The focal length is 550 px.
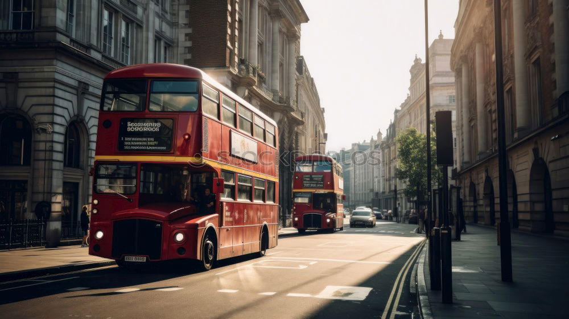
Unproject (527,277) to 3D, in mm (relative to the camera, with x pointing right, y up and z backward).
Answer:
(5174, -2511, -11742)

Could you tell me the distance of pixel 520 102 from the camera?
30.4m

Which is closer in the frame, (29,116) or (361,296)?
(361,296)

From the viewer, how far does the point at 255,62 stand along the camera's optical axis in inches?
1517

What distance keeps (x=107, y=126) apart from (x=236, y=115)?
397cm

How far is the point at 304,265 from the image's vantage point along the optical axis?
1474 centimetres

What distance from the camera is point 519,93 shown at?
99.6 feet

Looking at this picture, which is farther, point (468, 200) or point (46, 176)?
point (468, 200)

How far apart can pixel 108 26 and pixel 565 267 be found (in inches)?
803

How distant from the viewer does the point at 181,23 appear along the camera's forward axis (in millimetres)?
32719

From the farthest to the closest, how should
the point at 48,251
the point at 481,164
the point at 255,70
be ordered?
the point at 481,164 → the point at 255,70 → the point at 48,251

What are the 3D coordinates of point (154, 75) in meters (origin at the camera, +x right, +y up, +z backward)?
(-2.94, 1.90, -12.49)

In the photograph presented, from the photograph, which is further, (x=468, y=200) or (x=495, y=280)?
(x=468, y=200)

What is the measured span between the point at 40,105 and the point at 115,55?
5.62m

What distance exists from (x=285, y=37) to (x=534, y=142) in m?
28.0

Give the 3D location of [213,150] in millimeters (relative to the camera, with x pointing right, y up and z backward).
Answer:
(-1702, 224, -13156)

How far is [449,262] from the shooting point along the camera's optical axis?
848cm

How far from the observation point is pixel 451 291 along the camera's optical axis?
829cm

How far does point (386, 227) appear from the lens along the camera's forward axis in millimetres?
47531

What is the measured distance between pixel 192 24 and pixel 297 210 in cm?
1289

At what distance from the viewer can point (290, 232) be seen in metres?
37.1

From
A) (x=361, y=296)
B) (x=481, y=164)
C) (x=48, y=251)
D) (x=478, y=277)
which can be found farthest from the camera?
(x=481, y=164)

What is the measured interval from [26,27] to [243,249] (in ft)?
41.1
